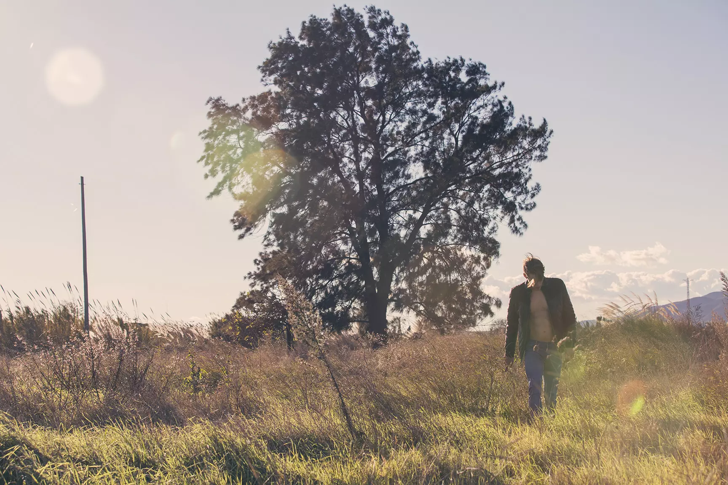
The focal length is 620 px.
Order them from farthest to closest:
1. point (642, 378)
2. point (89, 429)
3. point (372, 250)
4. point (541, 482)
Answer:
1. point (372, 250)
2. point (642, 378)
3. point (89, 429)
4. point (541, 482)

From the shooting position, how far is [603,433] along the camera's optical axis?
15.5 ft

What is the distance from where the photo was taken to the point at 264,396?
7441 millimetres

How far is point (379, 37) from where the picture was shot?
68.5ft

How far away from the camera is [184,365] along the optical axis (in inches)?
357

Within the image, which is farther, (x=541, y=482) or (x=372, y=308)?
(x=372, y=308)

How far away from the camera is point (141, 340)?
1438 cm

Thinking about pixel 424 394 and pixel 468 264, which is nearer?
pixel 424 394

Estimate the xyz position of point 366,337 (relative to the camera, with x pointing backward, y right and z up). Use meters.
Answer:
(-12.80, 0.06, -1.96)

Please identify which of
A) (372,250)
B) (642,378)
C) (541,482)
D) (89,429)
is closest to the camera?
(541,482)

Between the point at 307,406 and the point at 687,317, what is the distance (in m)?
8.72

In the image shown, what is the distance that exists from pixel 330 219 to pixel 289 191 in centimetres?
166

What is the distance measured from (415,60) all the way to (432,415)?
1694 centimetres

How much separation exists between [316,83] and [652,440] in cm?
1714

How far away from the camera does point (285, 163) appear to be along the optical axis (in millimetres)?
20172

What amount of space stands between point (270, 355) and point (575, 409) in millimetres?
6412

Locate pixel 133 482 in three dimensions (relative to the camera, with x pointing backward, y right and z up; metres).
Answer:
(-4.28, -1.58, -1.65)

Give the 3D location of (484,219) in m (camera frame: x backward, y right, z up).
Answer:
(-20.58, 3.98, 0.76)

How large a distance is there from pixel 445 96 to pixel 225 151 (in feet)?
24.9

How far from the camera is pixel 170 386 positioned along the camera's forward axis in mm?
8273

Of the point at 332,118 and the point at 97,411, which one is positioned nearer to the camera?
the point at 97,411

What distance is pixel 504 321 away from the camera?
14.6m

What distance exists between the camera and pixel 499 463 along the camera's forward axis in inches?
169
